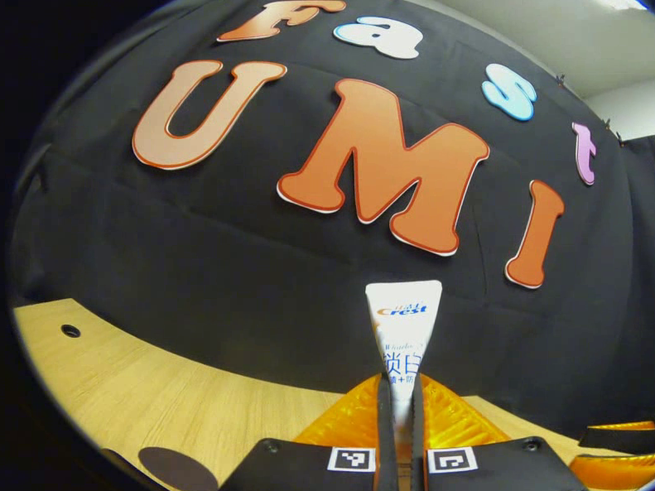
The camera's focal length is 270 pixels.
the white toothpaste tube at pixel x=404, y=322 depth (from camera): 131mm
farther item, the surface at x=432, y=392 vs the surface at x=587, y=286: the surface at x=587, y=286
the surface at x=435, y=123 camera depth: 497mm
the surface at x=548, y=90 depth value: 520mm
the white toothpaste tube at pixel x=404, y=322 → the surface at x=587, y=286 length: 927mm
